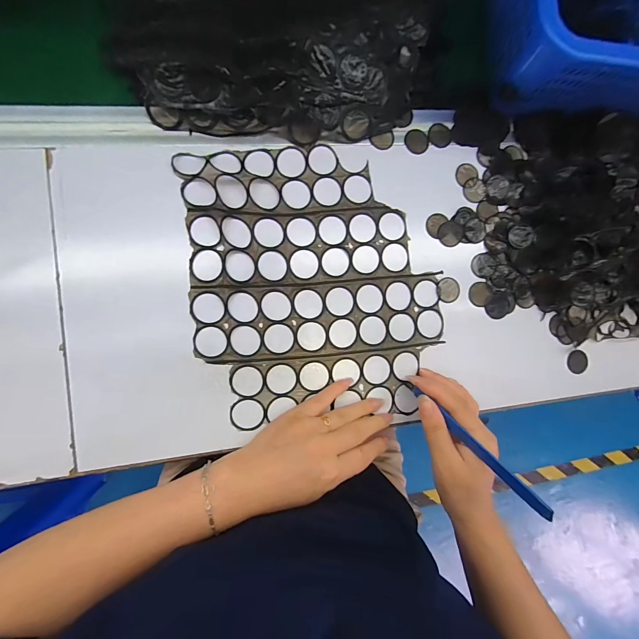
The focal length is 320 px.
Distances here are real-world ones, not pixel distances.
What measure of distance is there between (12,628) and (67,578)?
3.2 centimetres

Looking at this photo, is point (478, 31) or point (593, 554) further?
point (593, 554)

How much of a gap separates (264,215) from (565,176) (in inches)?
13.58

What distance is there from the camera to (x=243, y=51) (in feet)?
0.976

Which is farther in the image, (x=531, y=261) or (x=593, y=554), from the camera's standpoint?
(x=593, y=554)

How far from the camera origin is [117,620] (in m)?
0.187

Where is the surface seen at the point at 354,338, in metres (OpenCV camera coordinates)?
(0.037, 0.020, 0.340)

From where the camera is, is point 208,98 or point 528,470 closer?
point 208,98

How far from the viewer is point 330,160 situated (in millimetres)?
339

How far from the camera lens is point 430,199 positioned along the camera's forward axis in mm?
356

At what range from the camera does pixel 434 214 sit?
1.171ft

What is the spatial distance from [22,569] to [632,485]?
1.778m

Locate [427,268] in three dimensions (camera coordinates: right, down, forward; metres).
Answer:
(0.119, -0.056, 0.356)

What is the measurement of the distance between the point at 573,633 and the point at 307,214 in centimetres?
177.1

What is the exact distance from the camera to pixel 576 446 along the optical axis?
1223mm

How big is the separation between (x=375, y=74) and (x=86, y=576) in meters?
0.485

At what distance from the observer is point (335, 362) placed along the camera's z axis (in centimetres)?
33.7

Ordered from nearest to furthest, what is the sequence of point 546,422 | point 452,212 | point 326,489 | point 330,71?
point 326,489
point 330,71
point 452,212
point 546,422

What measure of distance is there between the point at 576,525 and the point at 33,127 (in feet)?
5.886

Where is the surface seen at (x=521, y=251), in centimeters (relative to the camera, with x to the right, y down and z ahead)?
(22.9, -7.8, 36.7)

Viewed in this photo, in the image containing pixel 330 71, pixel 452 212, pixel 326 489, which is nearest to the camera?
pixel 326 489

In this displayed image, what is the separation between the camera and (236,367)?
0.321 metres

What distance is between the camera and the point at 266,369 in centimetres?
32.6
